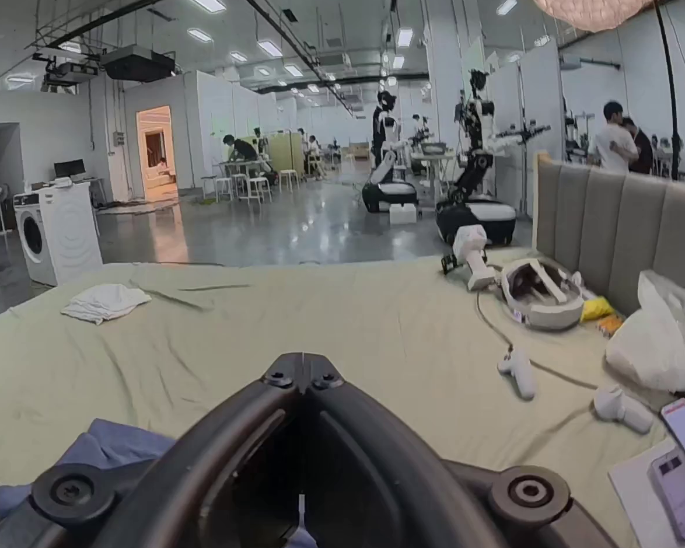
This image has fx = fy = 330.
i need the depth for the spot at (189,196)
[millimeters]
6729
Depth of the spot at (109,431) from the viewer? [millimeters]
461
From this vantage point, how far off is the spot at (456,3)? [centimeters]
459.2
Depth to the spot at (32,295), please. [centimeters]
198.0
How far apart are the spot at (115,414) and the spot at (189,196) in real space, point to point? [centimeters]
717.8
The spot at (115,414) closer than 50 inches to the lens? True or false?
true
